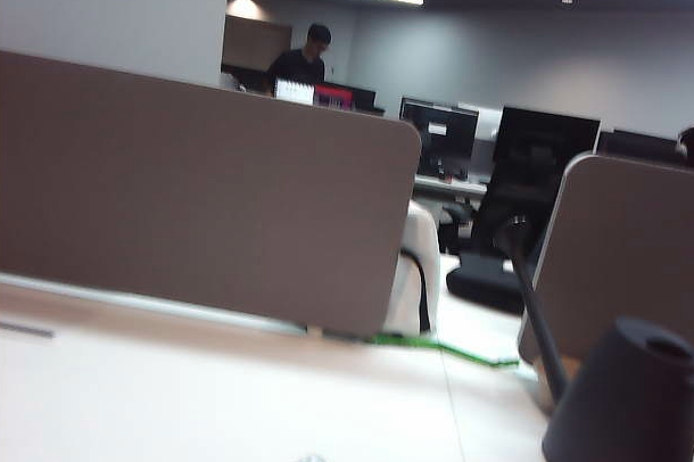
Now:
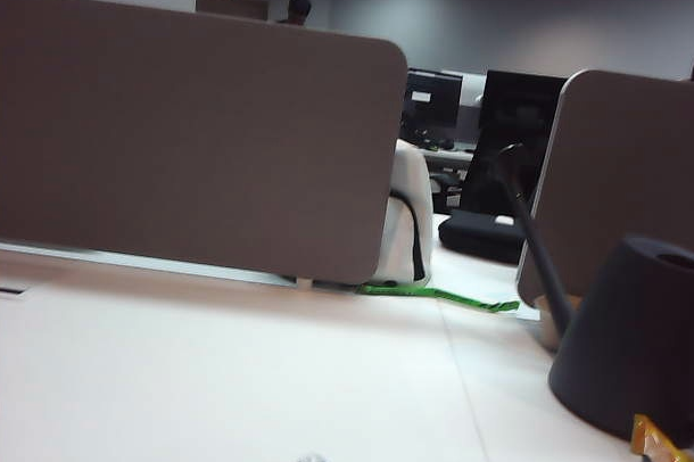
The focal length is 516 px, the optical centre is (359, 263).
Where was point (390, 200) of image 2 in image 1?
[400, 259]
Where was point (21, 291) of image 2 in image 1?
[49, 333]
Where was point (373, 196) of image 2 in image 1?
[384, 256]
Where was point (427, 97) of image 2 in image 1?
[443, 130]
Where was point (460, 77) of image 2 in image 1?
[476, 113]
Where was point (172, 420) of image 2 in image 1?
out of view
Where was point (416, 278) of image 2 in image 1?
[422, 330]
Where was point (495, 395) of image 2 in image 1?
[490, 459]
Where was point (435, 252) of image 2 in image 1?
[441, 301]
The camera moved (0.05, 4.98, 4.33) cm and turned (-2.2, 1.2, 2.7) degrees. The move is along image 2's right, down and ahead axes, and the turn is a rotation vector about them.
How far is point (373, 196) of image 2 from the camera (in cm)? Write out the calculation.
Same point in image 1: (384, 256)
Lens distortion: small
Corrected for the turn = (384, 256) rotated by (2.2, -1.2, -2.7) degrees = (372, 235)
Parallax in y = 235 − 196 = 39 px
Pixels from centre = 235 − 263 = -28 px
Depth = (focal length × move down − pixels from centre × move ahead) ÷ parallax = (516 × 4.98 − (-28) × 4.33) ÷ 39 = (2569.68 − (-121.24)) ÷ 39 = 2690.92 ÷ 39 = 69.0 cm
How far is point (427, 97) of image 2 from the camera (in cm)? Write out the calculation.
Same point in image 1: (443, 130)
Lens distortion: small
Corrected for the turn = (443, 130) rotated by (2.2, -1.2, -2.7) degrees = (426, 105)
Parallax in y = 105 − 97 = 8 px, too small to triangulate
Depth by eye ≈ 388.6 cm
